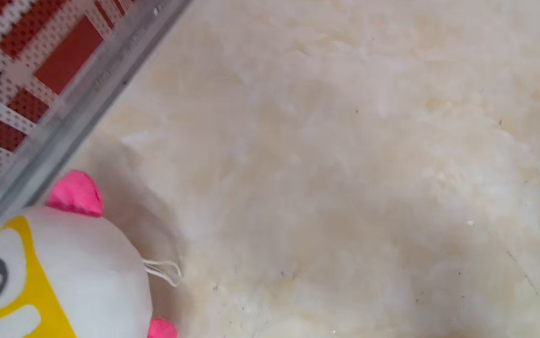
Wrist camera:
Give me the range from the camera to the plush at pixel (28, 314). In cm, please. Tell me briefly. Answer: Maybe 21.2 cm.
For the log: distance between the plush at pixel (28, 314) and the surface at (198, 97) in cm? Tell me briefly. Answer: Estimated: 18.9 cm.
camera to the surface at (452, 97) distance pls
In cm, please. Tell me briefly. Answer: Somewhere near 33.2 cm.
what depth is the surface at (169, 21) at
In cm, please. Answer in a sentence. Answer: Its depth is about 35.1 cm.
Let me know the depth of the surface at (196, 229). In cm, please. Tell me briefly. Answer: Approximately 30.4 cm.
